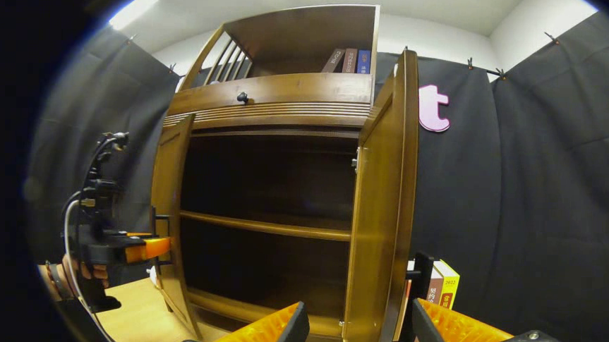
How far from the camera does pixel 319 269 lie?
0.733 meters

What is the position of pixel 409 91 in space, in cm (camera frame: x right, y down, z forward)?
(7.7, -7.3, 15.2)

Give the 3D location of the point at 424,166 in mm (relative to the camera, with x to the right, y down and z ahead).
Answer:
(528, -33, 903)

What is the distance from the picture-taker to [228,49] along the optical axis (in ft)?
2.883

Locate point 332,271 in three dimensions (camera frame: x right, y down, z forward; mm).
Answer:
(84, 397, 717)

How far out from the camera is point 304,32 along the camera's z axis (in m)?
0.753

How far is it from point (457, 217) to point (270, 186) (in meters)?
0.806

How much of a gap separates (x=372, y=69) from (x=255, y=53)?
0.715m

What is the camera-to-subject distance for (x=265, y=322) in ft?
0.339

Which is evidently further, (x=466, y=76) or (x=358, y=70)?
(x=466, y=76)

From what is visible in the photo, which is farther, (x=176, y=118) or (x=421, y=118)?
(x=421, y=118)

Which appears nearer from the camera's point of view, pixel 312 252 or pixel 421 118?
pixel 312 252

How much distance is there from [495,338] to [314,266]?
2.494 feet

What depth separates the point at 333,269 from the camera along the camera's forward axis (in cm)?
71.7

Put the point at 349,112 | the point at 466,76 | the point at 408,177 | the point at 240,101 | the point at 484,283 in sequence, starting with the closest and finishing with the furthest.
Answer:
the point at 408,177
the point at 349,112
the point at 240,101
the point at 484,283
the point at 466,76

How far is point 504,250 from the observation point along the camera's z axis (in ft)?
2.082

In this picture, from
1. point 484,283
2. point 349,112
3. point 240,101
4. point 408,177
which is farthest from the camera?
point 484,283

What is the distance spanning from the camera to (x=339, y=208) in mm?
743

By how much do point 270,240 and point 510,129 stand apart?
4.088 ft

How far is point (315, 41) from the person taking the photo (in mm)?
805

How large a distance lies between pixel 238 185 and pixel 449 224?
912 millimetres

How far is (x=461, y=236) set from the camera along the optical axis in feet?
2.529

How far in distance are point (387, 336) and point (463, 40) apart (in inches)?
91.60
